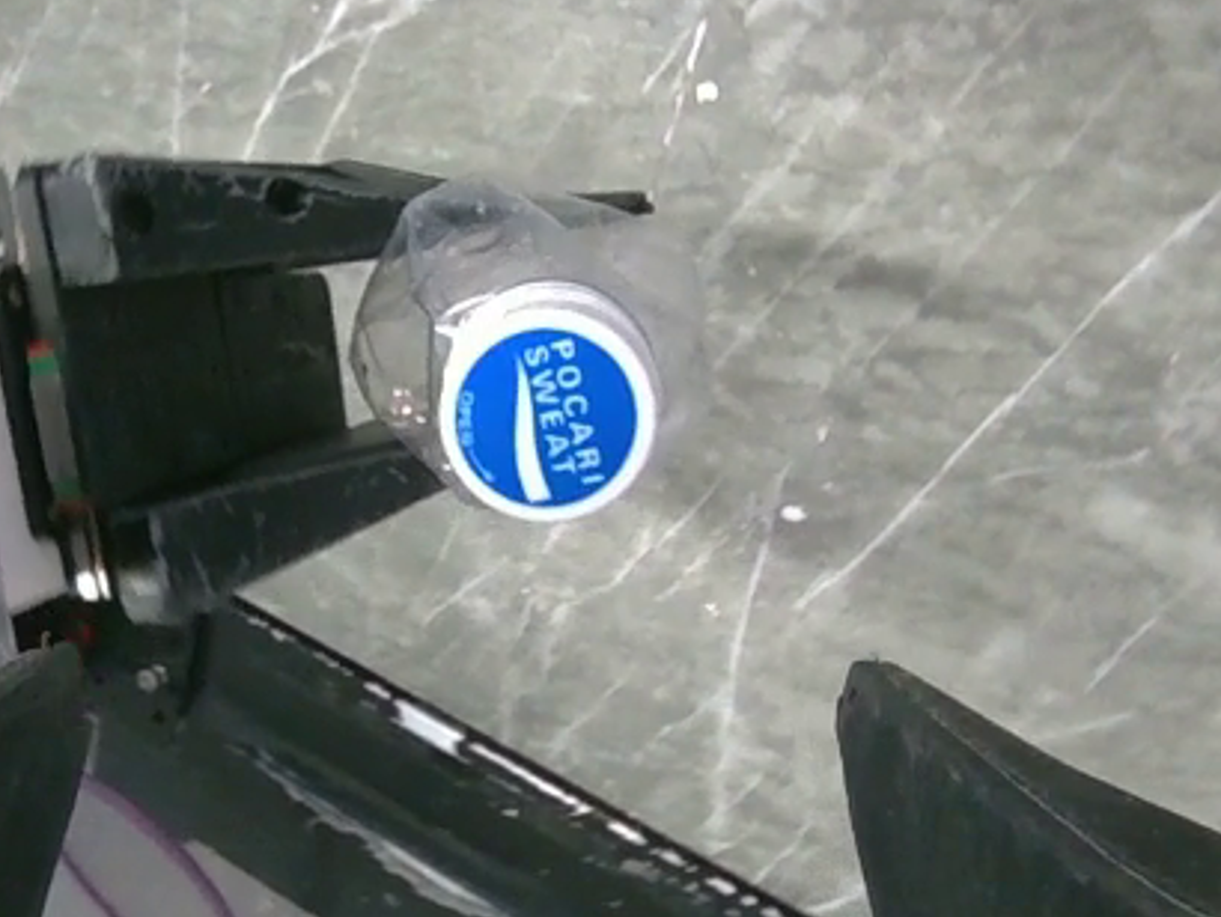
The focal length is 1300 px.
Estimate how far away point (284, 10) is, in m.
0.50
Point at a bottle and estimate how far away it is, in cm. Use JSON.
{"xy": [531, 308], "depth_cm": 17.0}
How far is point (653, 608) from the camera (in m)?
0.47
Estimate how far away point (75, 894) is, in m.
0.66
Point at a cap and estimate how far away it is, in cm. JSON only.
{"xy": [549, 382], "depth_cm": 16.8}
